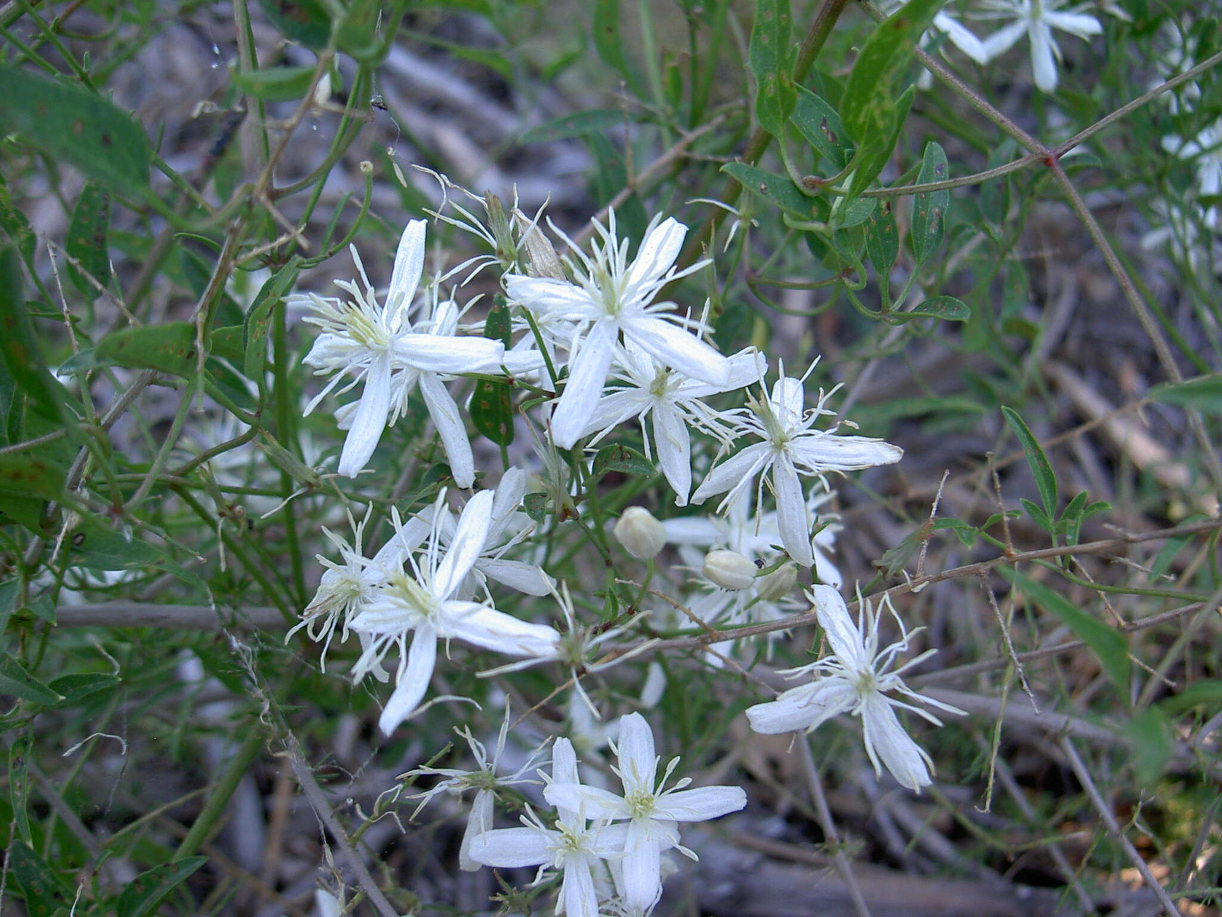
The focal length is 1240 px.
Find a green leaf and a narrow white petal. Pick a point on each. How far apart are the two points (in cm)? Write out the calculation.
Green leaf: at (495, 391), depth: about 21.6 cm
Narrow white petal: at (583, 385), depth: about 19.0 cm
Gap in the image plane: about 1.6 cm
Depth gap = 21.6 - 19.0 = 2.6 cm
Distance = sqrt(gap in the image plane^2 + depth gap^2) = sqrt(1.6^2 + 2.6^2) = 3.1 cm
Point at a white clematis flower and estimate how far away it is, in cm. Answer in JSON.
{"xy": [394, 357], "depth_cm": 20.8}
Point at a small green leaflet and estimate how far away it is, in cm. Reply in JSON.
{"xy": [930, 205], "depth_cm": 21.8}
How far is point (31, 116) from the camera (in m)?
0.165
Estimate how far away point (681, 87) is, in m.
0.296
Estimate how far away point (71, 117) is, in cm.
17.1
